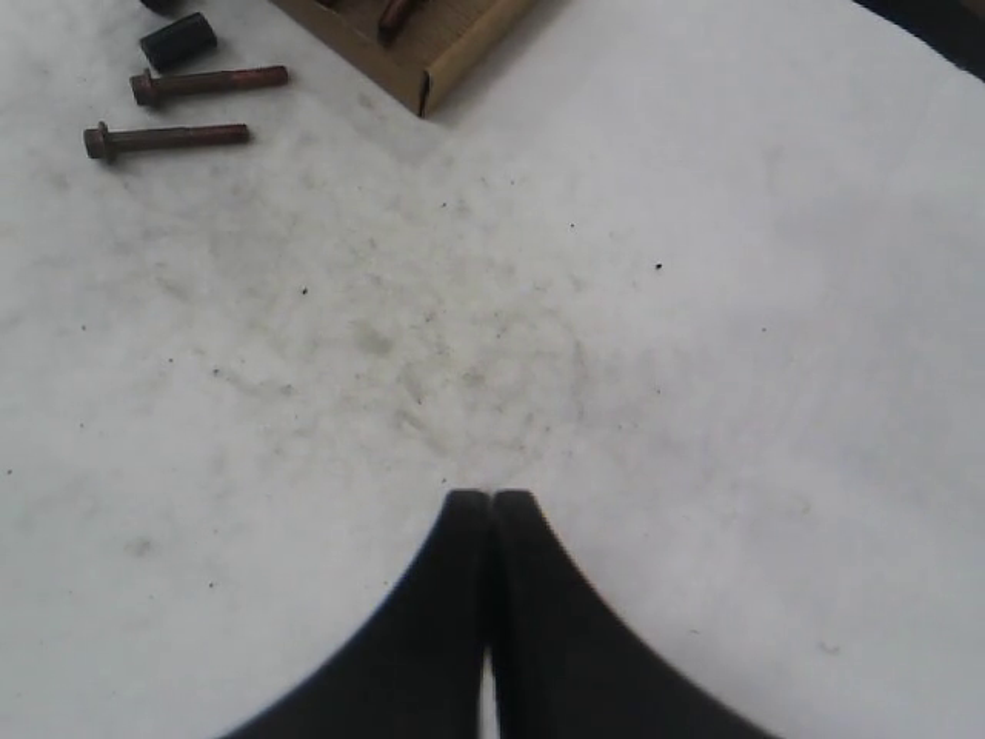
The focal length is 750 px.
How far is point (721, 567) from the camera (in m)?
0.36
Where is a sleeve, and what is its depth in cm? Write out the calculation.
Pixel: (177, 39)
Edges: (148, 58), (210, 27)
Size in the image = sqrt((210 - 148)^2 + (58 - 27)^2) = 69 px
Real size ≈ 3.4 cm
Depth = focal length * real size / size in the image = 750 * 3.4 / 69 = 37.0 cm
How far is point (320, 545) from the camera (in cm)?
33.9
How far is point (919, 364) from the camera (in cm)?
40.5
